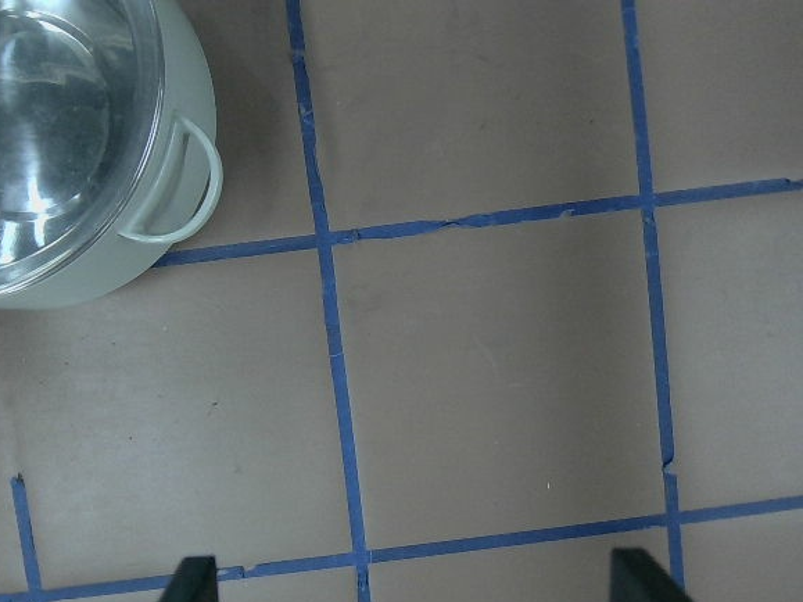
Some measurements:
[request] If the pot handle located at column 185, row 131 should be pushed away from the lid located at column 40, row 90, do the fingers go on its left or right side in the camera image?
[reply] left
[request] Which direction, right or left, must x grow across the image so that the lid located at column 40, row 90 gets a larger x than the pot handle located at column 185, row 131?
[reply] left
